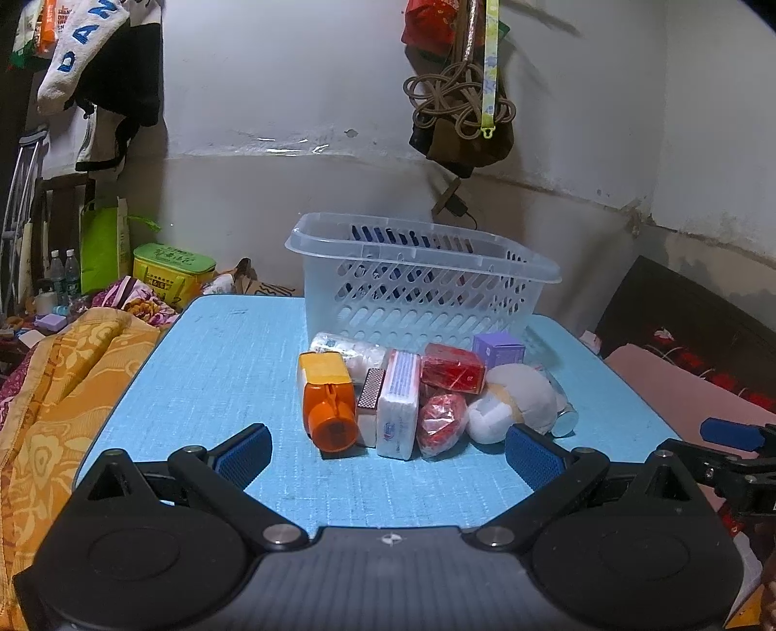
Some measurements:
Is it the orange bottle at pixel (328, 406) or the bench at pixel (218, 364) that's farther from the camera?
the bench
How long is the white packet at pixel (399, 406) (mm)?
approximately 84 mm
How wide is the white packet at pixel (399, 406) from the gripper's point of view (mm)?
approximately 27 mm
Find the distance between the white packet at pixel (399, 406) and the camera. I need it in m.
approximately 0.235 m
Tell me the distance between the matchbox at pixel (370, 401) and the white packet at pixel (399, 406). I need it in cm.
approximately 3.0 cm
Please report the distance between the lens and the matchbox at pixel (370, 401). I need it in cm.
approximately 25.7 cm
